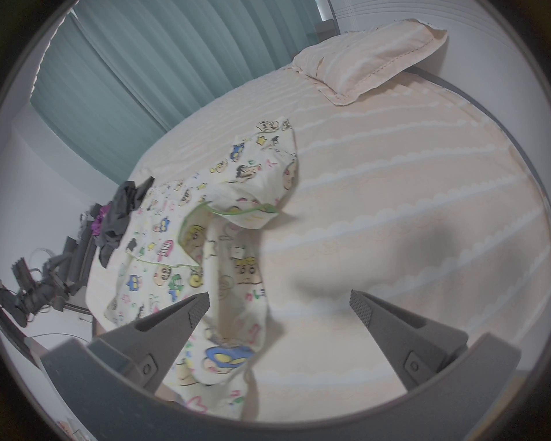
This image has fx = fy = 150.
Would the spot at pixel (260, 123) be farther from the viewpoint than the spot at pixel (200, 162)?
Nope
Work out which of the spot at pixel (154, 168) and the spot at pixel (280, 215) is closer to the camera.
The spot at pixel (280, 215)
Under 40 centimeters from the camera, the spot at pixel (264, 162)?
Yep
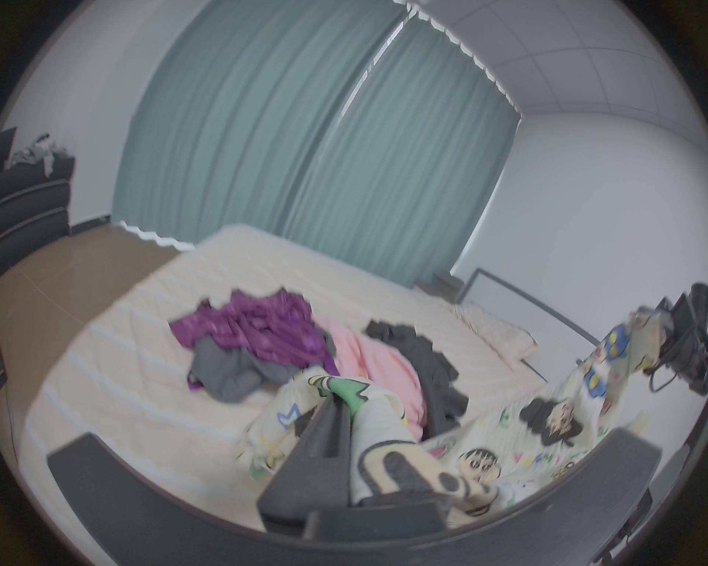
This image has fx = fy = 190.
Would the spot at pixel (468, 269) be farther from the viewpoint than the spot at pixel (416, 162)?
Yep
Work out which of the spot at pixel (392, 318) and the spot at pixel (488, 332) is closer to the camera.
The spot at pixel (392, 318)
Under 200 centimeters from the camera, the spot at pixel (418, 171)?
Yep
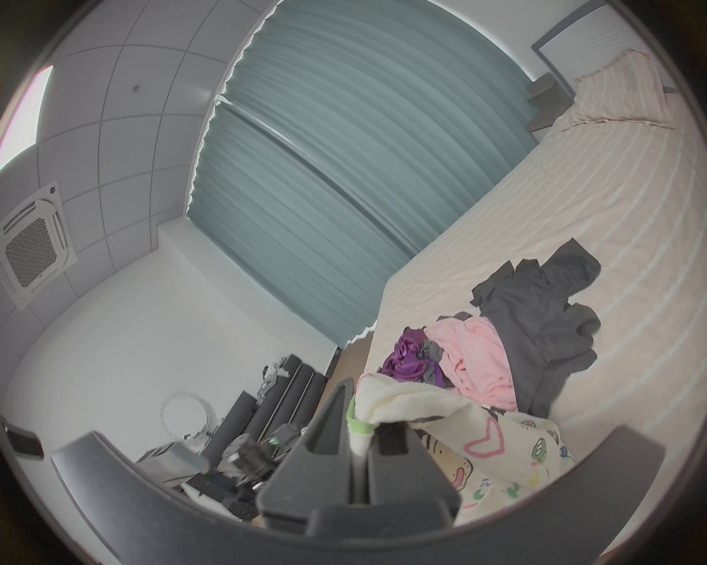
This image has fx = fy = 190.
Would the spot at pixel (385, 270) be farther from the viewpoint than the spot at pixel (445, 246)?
Yep
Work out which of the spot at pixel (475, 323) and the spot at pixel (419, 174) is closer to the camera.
The spot at pixel (475, 323)
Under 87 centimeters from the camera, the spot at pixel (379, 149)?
Nope
